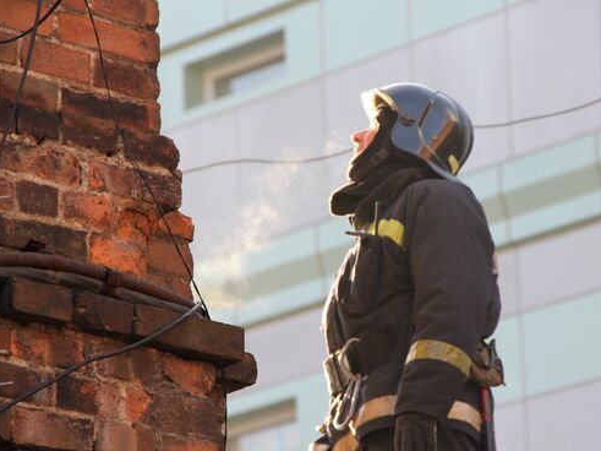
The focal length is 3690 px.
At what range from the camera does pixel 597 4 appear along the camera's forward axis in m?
35.2

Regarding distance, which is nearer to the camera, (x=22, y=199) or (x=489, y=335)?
(x=22, y=199)

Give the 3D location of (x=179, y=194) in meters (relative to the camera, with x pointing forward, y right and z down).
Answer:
(10.12, -0.33, -0.09)

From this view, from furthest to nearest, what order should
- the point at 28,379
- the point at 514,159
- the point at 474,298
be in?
the point at 514,159 → the point at 474,298 → the point at 28,379

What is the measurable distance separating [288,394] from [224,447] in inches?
1088

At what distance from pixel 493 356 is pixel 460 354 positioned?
576mm

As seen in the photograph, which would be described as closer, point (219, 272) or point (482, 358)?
point (482, 358)

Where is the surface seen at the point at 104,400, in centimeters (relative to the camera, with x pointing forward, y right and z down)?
(942, -50, 45)

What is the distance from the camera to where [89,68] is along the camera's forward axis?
993cm

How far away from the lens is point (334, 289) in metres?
12.1

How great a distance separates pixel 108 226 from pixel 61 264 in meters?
0.42

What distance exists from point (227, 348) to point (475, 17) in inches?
1042

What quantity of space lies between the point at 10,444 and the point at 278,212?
29518 mm

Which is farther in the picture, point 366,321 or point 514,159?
point 514,159

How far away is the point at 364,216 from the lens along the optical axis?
12.1 metres

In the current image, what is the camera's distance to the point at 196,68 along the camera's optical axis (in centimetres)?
4044

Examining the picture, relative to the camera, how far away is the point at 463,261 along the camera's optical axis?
11.5m

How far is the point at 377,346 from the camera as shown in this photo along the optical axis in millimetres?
11711

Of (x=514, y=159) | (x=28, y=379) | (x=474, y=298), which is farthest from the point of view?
(x=514, y=159)

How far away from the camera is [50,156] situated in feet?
31.8

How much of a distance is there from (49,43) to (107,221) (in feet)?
1.66

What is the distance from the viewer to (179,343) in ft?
31.8

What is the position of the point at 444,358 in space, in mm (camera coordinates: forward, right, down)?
(11234, 439, 404)
